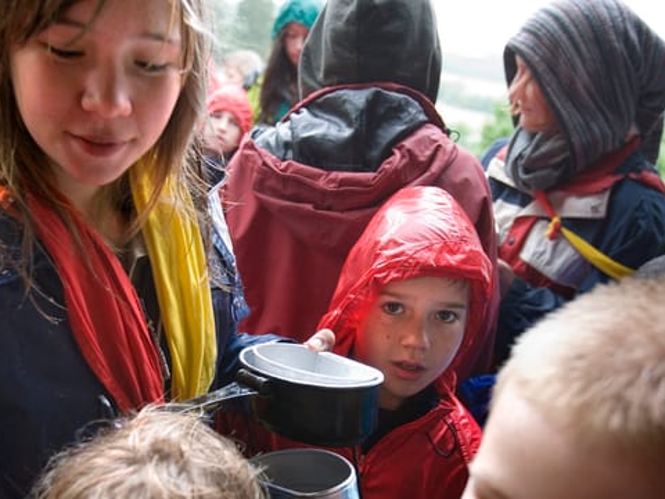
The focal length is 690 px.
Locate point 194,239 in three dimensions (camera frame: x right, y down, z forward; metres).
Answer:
(-0.23, -0.02, 1.19)

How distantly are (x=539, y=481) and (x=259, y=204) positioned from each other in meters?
1.19

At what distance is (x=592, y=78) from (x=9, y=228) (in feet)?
5.34

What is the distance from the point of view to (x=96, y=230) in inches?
41.8

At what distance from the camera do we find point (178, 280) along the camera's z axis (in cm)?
114

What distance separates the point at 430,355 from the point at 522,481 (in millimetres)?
721

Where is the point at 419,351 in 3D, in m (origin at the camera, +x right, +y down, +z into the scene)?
(0.18, 0.21, 1.40)

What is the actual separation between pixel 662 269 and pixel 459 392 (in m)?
0.59

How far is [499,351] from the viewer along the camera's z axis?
1819mm

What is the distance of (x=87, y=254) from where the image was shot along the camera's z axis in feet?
3.29

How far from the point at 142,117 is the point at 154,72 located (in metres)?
0.06

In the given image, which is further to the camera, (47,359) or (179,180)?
(179,180)

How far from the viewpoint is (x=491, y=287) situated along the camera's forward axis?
157 centimetres

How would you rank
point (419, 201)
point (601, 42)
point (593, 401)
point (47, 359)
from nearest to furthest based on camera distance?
point (593, 401) → point (47, 359) → point (419, 201) → point (601, 42)

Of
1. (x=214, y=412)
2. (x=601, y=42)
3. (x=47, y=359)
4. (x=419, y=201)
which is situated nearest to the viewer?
(x=47, y=359)

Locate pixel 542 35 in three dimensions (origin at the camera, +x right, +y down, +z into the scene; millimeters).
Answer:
(618, -630, 2010)

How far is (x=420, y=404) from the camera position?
1.50 metres

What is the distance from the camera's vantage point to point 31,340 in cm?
92

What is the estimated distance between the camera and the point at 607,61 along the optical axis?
1.97m

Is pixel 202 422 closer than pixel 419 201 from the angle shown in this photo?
Yes

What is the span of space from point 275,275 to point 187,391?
26.9 inches

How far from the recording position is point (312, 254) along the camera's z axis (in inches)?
68.8
